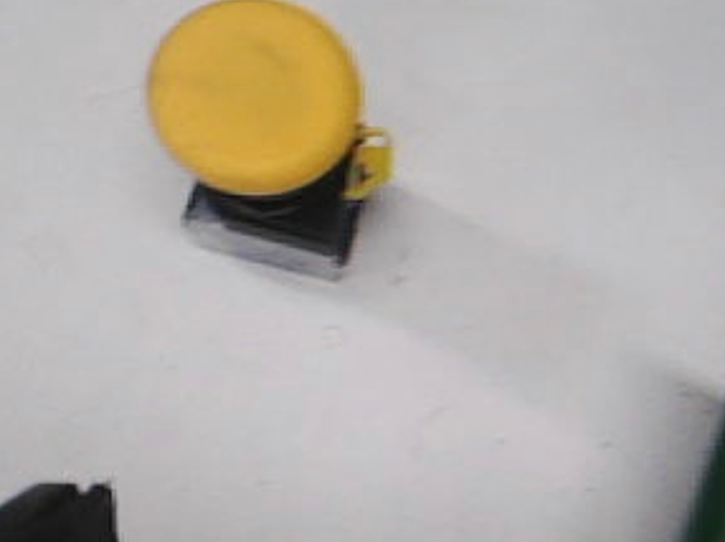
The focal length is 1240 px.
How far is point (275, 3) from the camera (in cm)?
23.1
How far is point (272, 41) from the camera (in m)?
0.226
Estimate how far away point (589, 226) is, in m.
0.301
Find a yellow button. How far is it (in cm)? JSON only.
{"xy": [254, 82], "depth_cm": 22.4}
